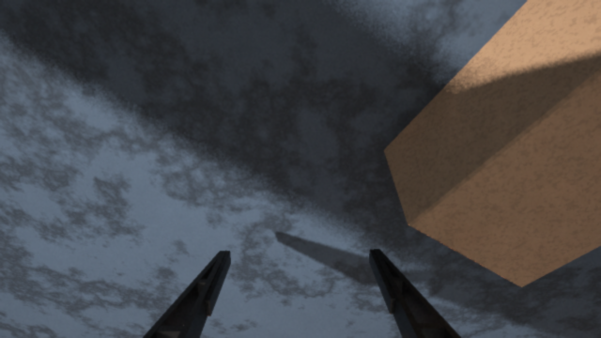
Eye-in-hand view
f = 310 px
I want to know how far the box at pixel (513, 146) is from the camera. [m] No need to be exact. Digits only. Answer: 0.09
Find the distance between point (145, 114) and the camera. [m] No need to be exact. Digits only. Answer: 0.14
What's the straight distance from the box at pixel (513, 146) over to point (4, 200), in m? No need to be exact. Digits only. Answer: 0.25
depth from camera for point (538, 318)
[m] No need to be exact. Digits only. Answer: 0.22
